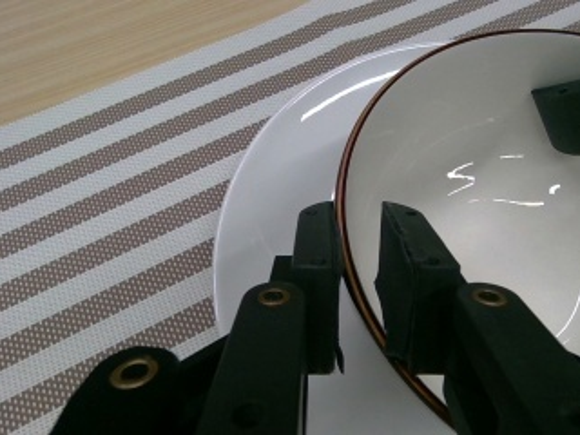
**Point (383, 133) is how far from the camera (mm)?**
roughly 101mm

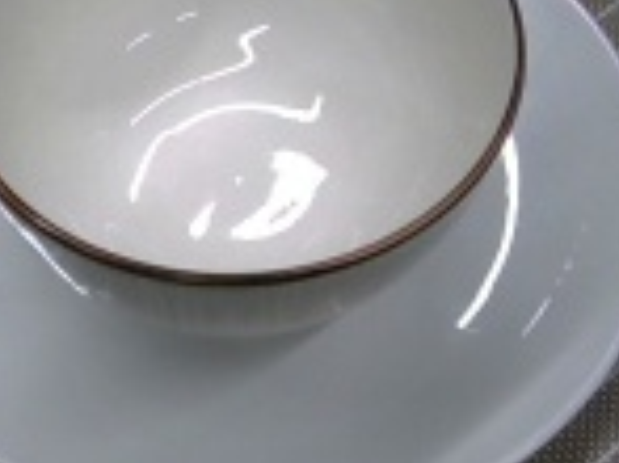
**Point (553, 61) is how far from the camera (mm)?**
roughly 261mm

